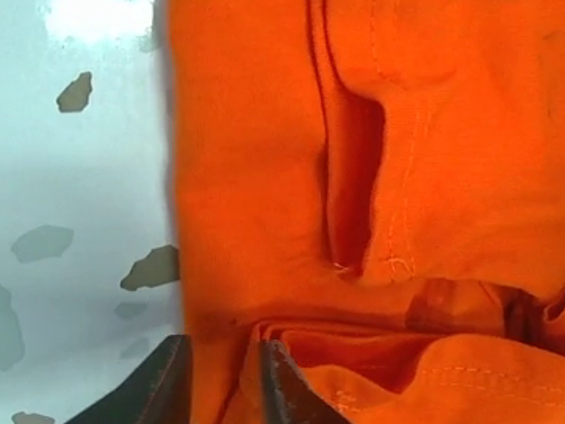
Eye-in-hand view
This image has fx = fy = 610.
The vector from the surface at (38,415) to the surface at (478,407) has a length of 129mm.
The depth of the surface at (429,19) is 156mm.
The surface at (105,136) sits 141mm from the camera.
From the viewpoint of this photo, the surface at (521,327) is 197mm away.
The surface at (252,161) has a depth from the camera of 151mm.
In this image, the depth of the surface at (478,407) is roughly 188mm.
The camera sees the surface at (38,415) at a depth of 151mm.
